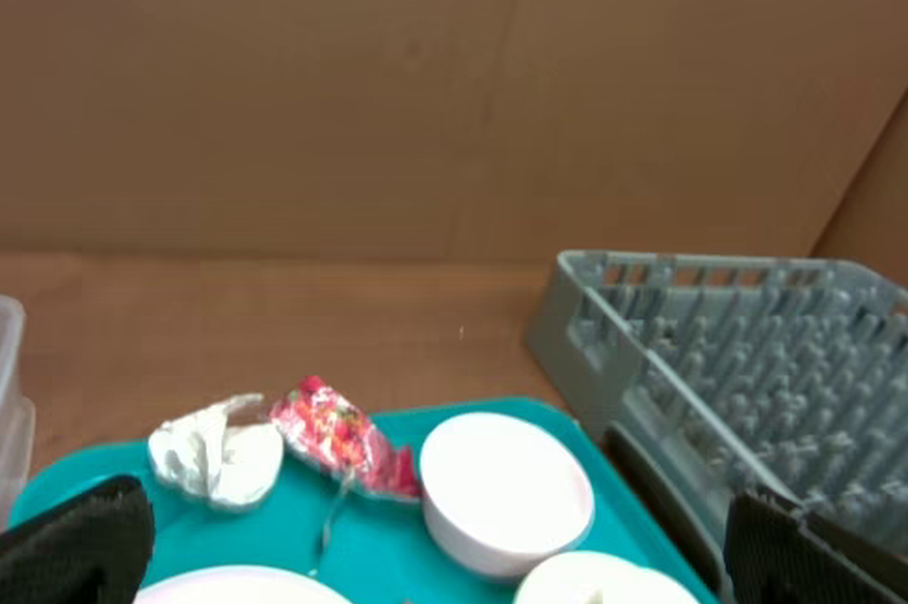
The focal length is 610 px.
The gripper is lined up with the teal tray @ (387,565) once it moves 3.4 centimeters to the left and 25.5 centimeters down.
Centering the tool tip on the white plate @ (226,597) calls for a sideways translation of 11.8 centimeters to the left.
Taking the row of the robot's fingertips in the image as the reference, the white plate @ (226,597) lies below it.
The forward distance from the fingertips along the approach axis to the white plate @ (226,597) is 15.2 centimeters.
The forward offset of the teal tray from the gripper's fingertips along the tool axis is 20.1 centimeters.
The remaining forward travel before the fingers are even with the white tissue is 21.4 centimeters.
